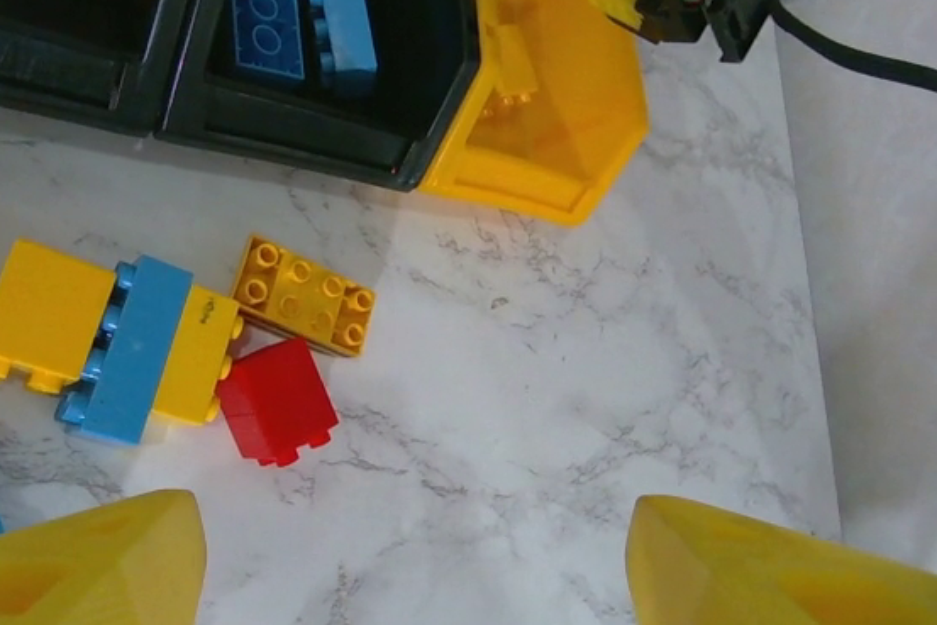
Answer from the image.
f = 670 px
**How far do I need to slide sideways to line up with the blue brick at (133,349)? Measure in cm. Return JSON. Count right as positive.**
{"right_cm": -10}

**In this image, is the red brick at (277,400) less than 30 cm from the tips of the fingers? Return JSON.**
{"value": true}

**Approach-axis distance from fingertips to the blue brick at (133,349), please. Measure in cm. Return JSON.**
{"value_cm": 12}

